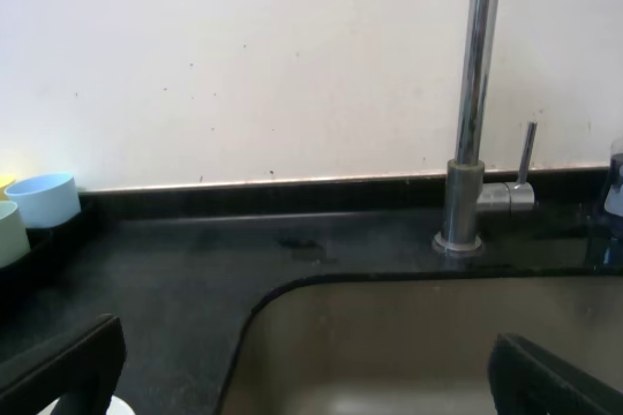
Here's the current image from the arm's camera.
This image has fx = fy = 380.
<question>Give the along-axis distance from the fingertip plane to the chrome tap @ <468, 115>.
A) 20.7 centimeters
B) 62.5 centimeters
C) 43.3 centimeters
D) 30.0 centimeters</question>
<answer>D</answer>
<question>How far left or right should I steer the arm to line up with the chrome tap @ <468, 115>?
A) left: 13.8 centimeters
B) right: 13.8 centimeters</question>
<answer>B</answer>
